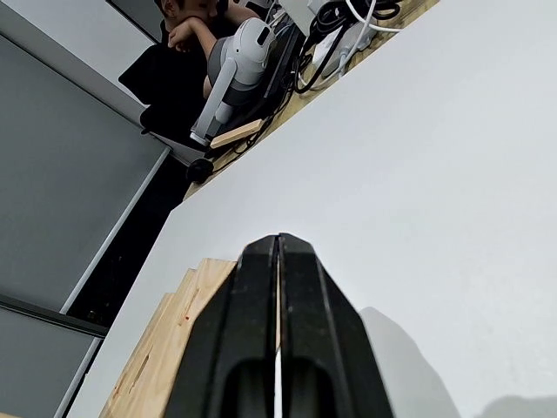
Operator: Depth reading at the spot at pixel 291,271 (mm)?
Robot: 73mm
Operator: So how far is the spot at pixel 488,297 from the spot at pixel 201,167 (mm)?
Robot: 574mm
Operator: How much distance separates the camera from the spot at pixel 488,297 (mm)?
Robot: 105mm
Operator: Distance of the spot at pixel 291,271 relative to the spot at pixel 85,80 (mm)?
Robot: 1767mm
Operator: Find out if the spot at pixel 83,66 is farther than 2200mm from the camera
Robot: no
